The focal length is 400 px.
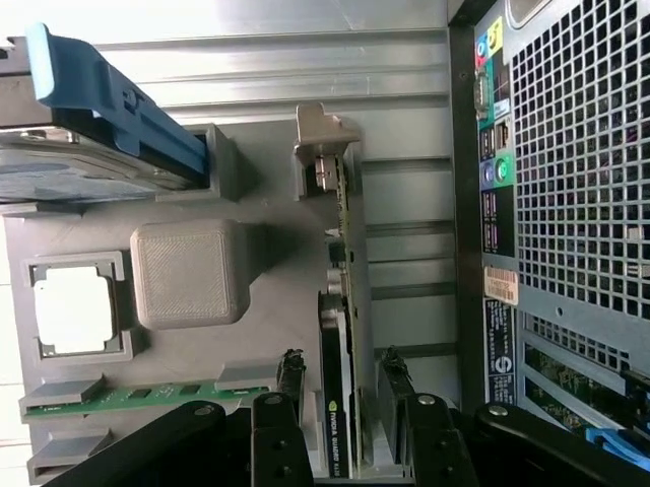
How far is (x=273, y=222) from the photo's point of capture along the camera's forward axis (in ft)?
0.797

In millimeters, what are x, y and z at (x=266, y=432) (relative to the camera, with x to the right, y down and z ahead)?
(-13, 41, 88)

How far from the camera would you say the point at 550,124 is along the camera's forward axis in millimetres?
168

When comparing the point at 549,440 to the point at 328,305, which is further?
the point at 328,305

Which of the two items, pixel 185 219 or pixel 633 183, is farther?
pixel 185 219

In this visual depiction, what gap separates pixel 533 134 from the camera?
0.593 feet

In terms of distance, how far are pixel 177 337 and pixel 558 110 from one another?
0.231 meters

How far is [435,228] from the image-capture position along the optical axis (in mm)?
252

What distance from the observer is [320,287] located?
247 mm

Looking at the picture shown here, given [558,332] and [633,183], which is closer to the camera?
[633,183]

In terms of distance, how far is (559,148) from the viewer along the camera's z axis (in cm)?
16.1

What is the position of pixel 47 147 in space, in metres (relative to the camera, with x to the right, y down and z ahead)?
(-0.072, -0.026, 0.103)

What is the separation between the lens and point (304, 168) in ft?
0.676

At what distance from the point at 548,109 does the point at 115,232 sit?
236 millimetres

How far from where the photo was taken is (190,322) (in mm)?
107

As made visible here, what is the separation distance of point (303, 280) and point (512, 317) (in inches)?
5.07

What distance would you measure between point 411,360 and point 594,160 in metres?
0.159
